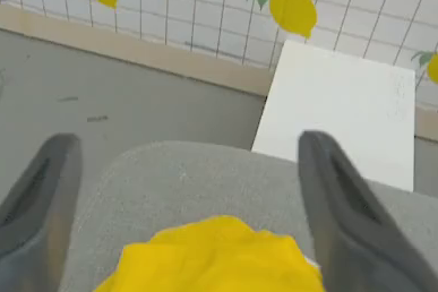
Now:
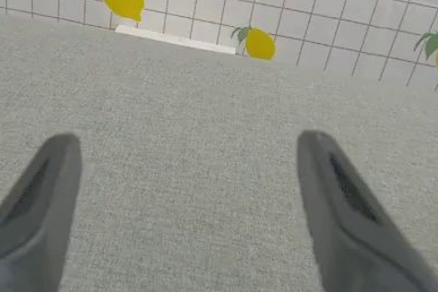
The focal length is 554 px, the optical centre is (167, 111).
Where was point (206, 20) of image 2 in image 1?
[385, 42]
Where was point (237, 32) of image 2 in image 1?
[419, 55]
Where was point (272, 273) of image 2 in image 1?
out of view
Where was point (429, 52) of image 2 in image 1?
out of view
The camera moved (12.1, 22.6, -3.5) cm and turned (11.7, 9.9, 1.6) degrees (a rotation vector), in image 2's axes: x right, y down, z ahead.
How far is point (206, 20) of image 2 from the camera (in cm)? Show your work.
Same point in image 1: (385, 42)
Lens distortion: small
Corrected for the turn = (385, 42) rotated by (-11.7, -9.9, -1.6) degrees = (279, 152)
Parallax in y = 152 - 20 = 132 px
Pixels from centre = 152 - 111 = 41 px
Depth = (focal length * move down - pixels from centre * move ahead) / parallax = (554 * 22.6 - 41 * (-3.5)) / 132 = (12520.4 - (-143.5)) / 132 = 12663.9 / 132 = 95.9 cm
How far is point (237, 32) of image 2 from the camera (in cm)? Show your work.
Same point in image 1: (419, 55)
Lens distortion: small
Corrected for the turn = (419, 55) rotated by (-11.7, -9.9, -1.6) degrees = (311, 163)
Parallax in y = 163 - 32 = 131 px
Pixels from centre = 163 - 111 = 52 px
Depth = (focal length * move down - pixels from centre * move ahead) / parallax = (554 * 22.6 - 52 * (-3.5)) / 131 = (12520.4 - (-182)) / 131 = 12702.4 / 131 = 97.0 cm
